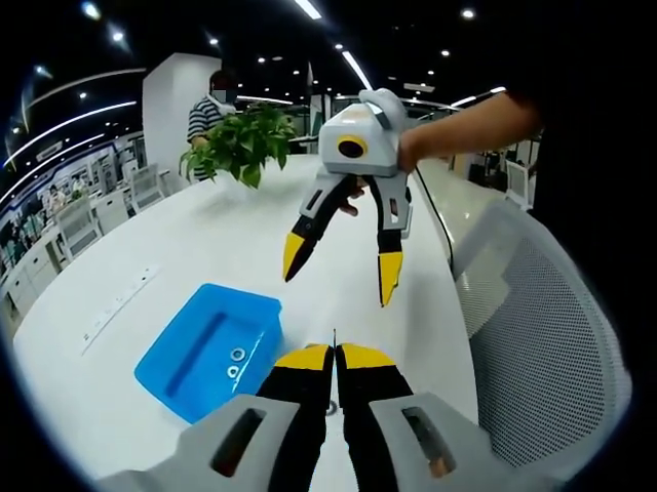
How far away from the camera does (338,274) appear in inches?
14.33

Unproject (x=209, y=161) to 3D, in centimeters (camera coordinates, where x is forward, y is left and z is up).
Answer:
(57.4, 39.4, 27.4)

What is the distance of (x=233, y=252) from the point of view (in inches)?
16.61

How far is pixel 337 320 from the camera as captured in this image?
27.8 centimetres

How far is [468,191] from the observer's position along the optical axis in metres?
3.738

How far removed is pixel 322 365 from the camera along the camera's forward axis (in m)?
0.087

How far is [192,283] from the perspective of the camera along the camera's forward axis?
1.092 ft

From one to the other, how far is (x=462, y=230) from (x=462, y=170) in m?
2.988

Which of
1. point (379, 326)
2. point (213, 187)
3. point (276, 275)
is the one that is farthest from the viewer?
point (213, 187)

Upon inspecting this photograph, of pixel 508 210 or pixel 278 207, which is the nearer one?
pixel 508 210

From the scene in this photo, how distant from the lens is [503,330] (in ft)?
0.718

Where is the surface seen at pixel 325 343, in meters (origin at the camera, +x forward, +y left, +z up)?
(0.246, 0.009, -0.118)

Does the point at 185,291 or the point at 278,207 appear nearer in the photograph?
the point at 185,291

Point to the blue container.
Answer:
[169, 384]

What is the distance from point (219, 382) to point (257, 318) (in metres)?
0.099

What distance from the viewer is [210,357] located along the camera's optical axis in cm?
21.1

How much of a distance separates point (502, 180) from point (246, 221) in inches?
210.72

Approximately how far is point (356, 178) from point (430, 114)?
6.363 m
